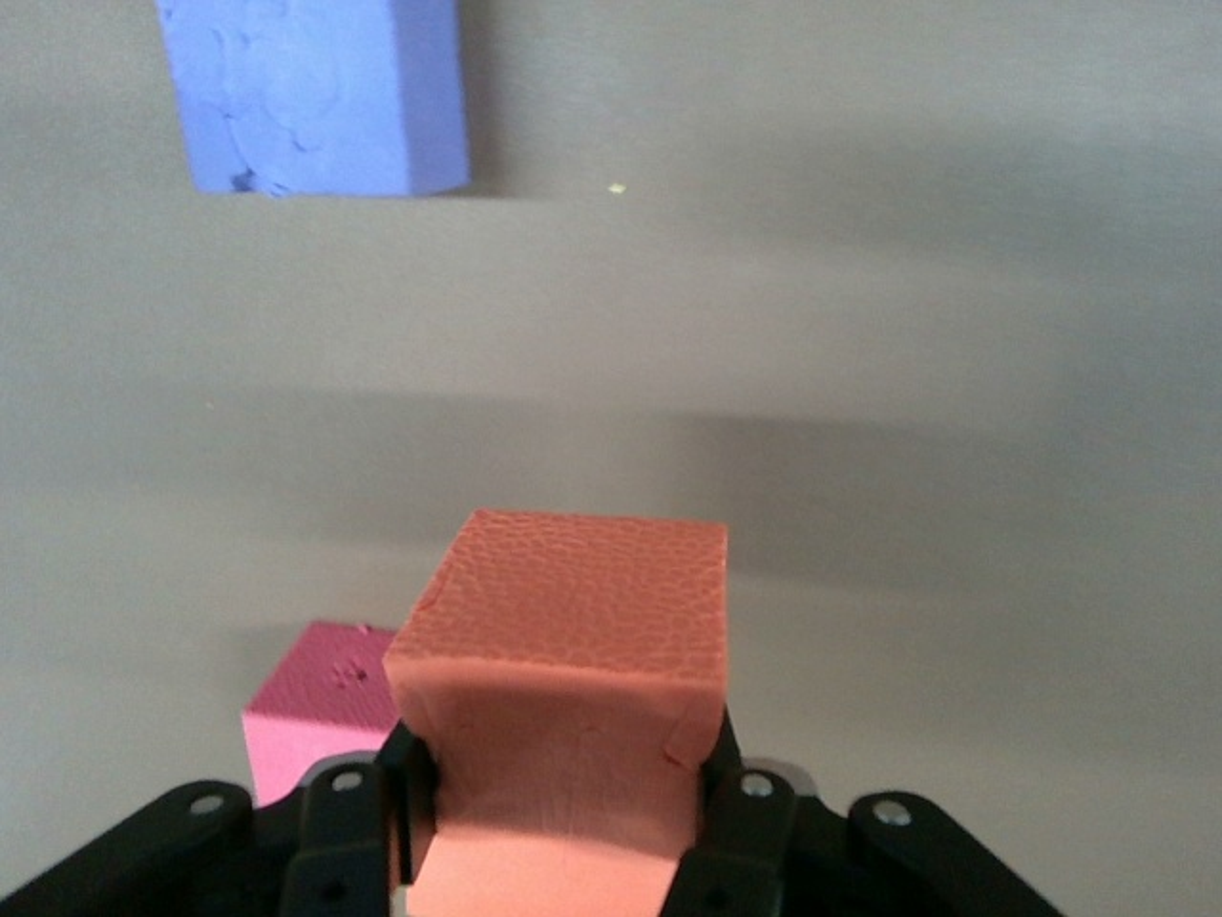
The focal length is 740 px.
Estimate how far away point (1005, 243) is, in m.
0.240
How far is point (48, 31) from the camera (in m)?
0.241
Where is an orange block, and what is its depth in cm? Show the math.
Location: (558, 658)
Endpoints: (401, 713), (720, 713)
Size in the image = 720 − 401 = 319 px
Actual size ≈ 5.4 cm
Distance from the camera = focal length × actual size ÷ size in the image = 740 × 5.4 ÷ 319 = 12.5 cm
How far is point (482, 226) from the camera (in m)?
0.253
